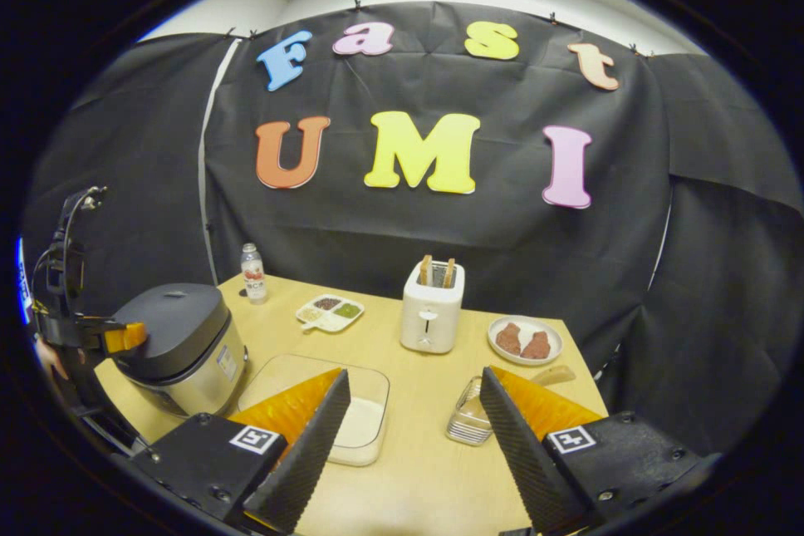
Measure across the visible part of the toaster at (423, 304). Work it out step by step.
Physical size ≈ 11.9 cm
Edge pixels: (403, 302), (460, 308)
Apparent size = sqrt((460 - 403)^2 + (308 - 302)^2) = 57 px
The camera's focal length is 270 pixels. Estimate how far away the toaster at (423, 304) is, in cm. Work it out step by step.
Depth = focal length * physical size / apparent size = 270 * 11.9 / 57 = 56.4 cm
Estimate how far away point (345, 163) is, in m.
0.823
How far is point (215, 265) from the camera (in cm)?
96.1
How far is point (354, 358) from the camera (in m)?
0.546
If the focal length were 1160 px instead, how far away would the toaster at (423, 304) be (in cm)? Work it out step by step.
Depth = focal length * physical size / apparent size = 1160 * 11.9 / 57 = 242.2 cm
